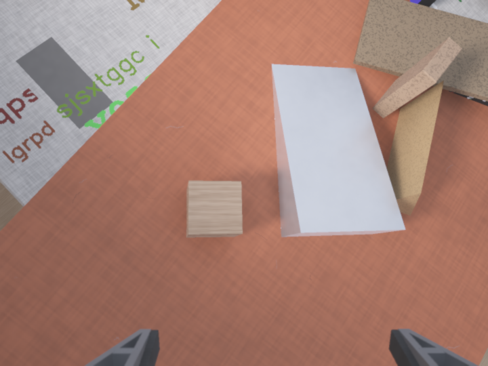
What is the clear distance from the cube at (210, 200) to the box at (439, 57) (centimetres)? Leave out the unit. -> 16.8
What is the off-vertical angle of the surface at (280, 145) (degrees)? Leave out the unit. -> 0
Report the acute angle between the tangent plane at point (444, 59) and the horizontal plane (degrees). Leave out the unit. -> 0
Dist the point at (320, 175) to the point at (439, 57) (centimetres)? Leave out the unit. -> 13.8
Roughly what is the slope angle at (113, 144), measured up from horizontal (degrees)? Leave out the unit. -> 0
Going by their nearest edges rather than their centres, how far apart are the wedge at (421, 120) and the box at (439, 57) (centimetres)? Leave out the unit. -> 0.8
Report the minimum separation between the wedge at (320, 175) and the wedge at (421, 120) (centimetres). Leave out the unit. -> 1.0
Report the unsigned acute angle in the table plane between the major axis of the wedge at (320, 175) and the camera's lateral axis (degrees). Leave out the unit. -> 88
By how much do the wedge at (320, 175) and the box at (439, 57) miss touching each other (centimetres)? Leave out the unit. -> 1.4
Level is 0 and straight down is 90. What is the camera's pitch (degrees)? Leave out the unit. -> 75
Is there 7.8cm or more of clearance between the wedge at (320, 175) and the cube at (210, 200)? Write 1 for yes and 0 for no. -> 0
